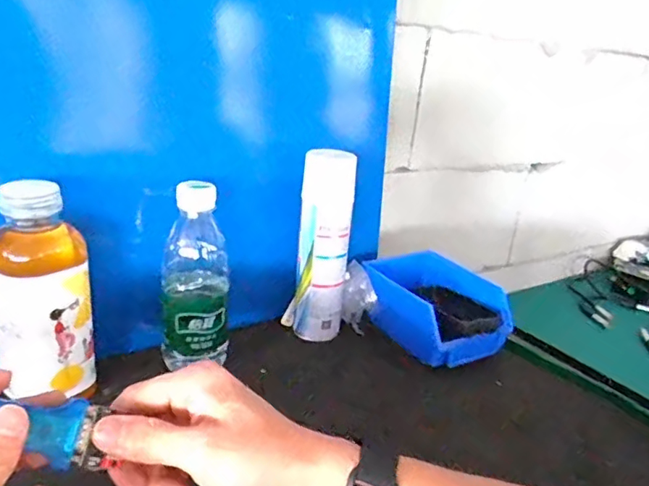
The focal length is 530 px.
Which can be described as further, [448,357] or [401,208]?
[401,208]

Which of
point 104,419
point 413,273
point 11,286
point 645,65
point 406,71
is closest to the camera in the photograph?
point 104,419

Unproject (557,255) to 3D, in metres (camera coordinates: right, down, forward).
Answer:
(0.471, 0.026, 1.079)

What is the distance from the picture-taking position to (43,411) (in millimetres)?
276

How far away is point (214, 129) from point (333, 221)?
18.90 inches

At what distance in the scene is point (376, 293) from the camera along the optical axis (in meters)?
0.568

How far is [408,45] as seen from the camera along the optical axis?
72.0 cm

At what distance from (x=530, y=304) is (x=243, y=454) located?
2.644 feet

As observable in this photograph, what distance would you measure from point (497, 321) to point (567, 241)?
633mm

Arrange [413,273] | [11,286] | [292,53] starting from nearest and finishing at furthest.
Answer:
1. [11,286]
2. [413,273]
3. [292,53]

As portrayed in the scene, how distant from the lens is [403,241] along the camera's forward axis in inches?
37.03

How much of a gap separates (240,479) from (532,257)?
884 millimetres

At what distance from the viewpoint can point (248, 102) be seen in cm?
89.8

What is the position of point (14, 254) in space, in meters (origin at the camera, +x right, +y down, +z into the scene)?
(-0.220, 0.008, 0.379)

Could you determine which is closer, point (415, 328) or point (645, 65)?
point (415, 328)

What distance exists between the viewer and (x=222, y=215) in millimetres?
959

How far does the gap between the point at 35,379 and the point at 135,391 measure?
152mm

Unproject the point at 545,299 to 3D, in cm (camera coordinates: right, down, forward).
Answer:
(41.9, 10.6, 100.9)

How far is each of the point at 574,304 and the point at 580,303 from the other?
16mm

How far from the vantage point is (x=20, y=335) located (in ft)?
1.299

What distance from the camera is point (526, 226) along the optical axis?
1.008 m

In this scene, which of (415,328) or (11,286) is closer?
(11,286)

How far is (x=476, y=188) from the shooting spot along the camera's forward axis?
0.879 m
